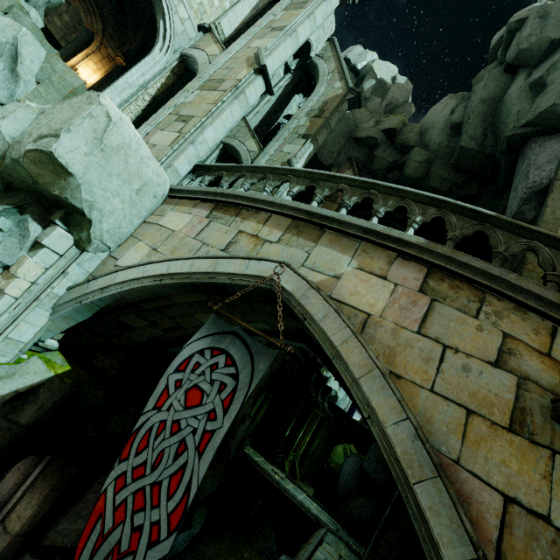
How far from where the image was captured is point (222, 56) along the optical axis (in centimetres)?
1014

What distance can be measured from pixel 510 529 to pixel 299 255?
4321 mm

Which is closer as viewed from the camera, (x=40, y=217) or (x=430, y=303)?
(x=430, y=303)

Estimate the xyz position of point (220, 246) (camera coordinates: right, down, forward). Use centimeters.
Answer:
(-127, -72, 602)

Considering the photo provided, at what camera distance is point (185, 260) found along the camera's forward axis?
19.5 feet

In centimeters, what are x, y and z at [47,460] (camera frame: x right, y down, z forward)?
(-742, 577, 895)

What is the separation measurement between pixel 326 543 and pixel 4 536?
11.3 metres

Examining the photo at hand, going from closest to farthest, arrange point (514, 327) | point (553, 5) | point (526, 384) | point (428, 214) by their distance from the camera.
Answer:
1. point (526, 384)
2. point (514, 327)
3. point (428, 214)
4. point (553, 5)

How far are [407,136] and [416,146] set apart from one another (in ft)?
4.08

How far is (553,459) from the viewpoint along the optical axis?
2.94 m

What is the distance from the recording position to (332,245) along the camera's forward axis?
17.0 ft

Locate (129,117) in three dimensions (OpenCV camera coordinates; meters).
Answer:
(-6.05, -6.54, 11.28)

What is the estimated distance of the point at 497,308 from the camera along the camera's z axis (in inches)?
151

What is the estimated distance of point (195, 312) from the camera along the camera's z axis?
24.6 ft

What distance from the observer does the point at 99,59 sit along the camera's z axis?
1456 centimetres

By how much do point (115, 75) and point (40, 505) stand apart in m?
18.8

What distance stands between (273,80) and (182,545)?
79.0 feet

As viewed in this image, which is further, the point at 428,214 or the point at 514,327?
the point at 428,214

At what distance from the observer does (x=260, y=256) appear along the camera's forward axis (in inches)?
209

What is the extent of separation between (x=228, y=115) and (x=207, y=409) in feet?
26.6

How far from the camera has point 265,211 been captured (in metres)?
6.16

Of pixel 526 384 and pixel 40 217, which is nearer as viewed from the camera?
pixel 526 384

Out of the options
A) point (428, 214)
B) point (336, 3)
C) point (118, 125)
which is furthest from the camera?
point (336, 3)
